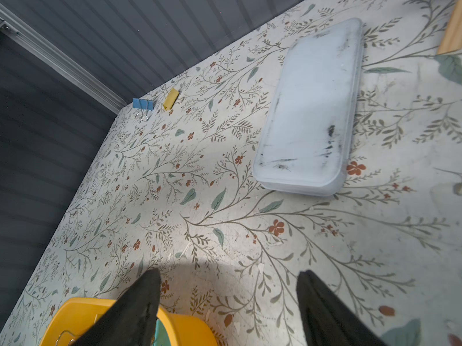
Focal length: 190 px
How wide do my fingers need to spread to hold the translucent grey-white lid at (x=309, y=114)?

3.6 inches

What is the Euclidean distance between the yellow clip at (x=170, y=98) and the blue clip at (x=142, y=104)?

4.3 inches

